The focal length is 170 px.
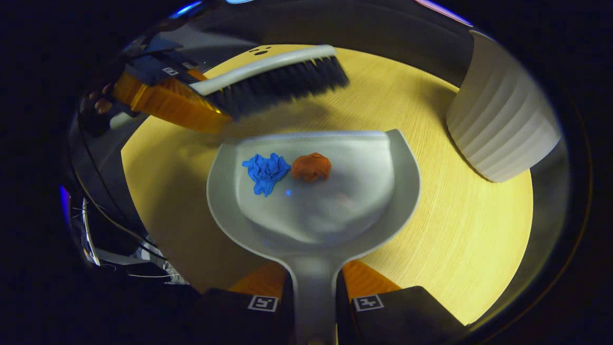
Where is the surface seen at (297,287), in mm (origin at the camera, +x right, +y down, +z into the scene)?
(-7, 82, 84)

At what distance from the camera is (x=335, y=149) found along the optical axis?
7.55 inches

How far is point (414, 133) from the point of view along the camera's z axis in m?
0.214

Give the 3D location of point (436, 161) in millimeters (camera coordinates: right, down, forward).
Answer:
(182, -20, 188)

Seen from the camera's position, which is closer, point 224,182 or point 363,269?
point 363,269

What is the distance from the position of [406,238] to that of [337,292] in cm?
11.9

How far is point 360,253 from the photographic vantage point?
109mm

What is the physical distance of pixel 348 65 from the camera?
33.4 cm

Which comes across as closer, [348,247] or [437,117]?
[348,247]

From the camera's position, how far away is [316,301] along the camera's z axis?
0.074m

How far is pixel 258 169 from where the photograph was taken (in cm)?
19.0

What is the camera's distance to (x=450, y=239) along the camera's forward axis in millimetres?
136

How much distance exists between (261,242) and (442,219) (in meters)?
0.209

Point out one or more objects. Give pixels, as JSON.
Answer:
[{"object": "broom", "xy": [275, 78]}]

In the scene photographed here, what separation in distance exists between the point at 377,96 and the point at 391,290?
0.317 meters

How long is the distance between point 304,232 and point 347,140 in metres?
0.124

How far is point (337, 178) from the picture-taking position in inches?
7.07
